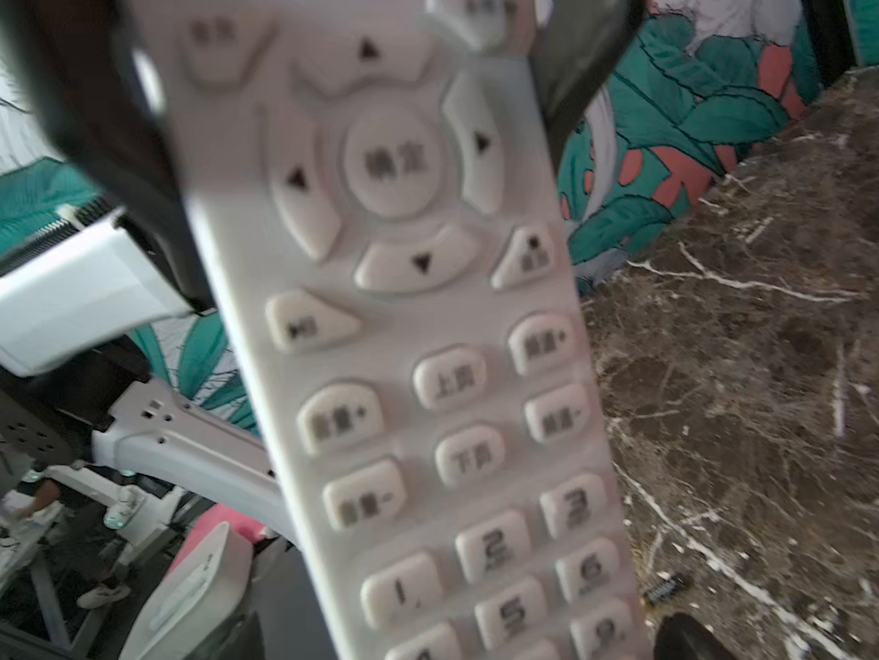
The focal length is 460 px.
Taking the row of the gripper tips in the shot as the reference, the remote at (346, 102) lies above it.
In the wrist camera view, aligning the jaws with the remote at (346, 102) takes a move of 1.2 cm left and 9.0 cm up.
